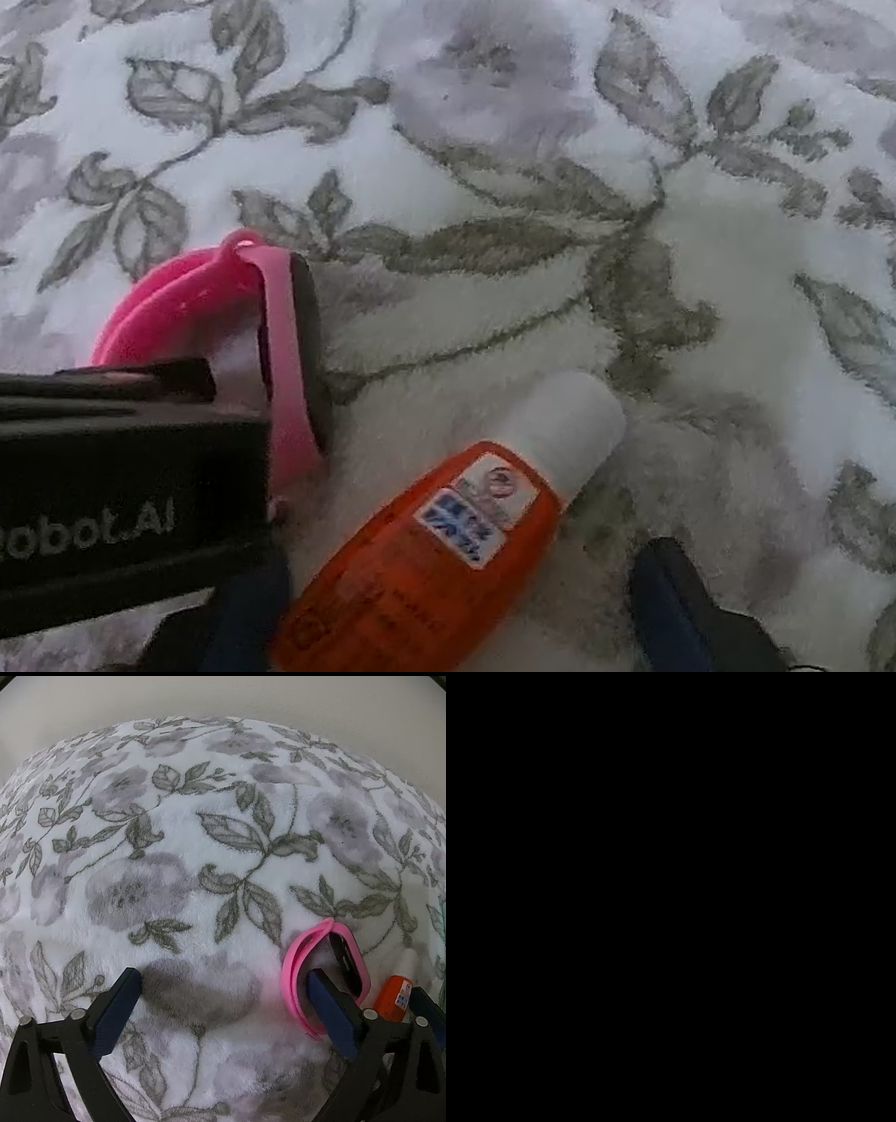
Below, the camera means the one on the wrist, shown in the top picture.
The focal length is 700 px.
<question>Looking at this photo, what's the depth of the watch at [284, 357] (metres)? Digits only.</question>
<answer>0.123</answer>
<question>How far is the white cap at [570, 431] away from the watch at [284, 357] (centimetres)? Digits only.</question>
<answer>5.2</answer>
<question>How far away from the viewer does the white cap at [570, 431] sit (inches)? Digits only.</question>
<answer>4.7</answer>
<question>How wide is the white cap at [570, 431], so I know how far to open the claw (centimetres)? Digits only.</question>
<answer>1.8</answer>
